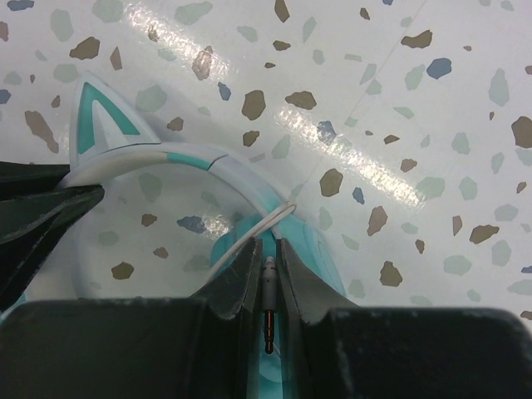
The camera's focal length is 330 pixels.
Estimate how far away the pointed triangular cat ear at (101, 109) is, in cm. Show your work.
True size ≈ 3.8 cm
Endpoints: (90, 73), (113, 148)
Apparent size = √((113 − 90)² + (148 − 73)²) = 78 px
Depth = focal length × true size / apparent size = 330 × 3.8 / 78 = 16.1 cm
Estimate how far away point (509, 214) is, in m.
0.220
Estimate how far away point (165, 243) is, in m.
0.224
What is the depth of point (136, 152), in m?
0.164
